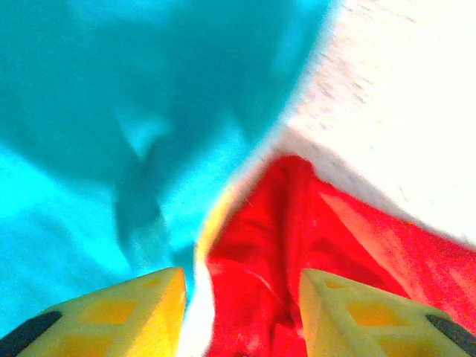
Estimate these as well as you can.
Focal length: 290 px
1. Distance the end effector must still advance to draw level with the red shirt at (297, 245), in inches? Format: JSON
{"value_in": 2.3}
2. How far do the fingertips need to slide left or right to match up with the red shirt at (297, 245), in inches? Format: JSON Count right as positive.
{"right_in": 1.2}
